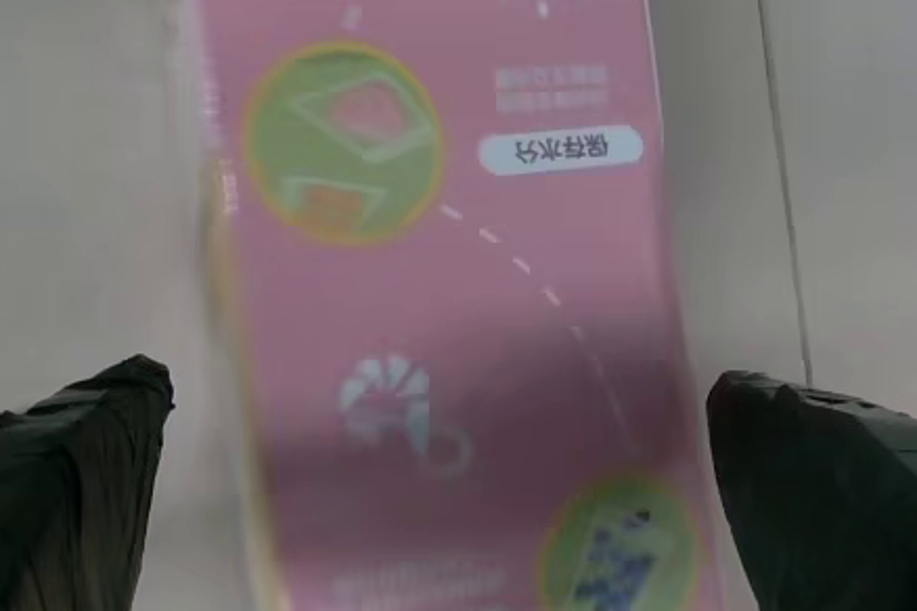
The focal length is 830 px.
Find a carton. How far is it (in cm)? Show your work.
Position in the image: (446, 283)
Endpoints: (235, 340), (672, 284)
Size in pixels = √((672 − 235)² + (340 − 284)²) = 441 px
True size ≈ 5.1 cm
Depth = focal length × true size ÷ size in pixels = 830 × 5.1 ÷ 441 = 9.6 cm
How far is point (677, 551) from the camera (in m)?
0.096
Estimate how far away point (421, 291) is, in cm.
9.0
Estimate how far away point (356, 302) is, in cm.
8.8
